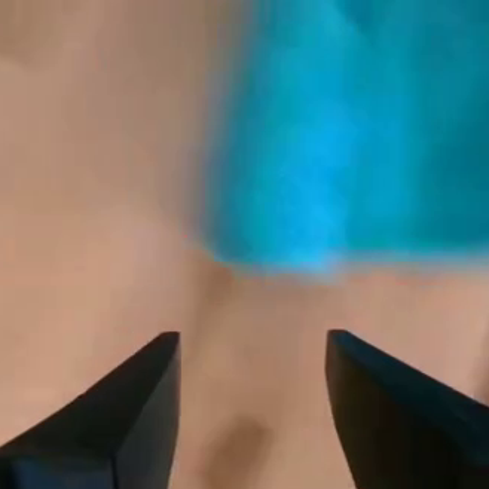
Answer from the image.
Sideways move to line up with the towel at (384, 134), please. Right by 4.9 cm.
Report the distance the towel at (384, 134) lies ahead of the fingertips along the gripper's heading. About 7.5 cm.
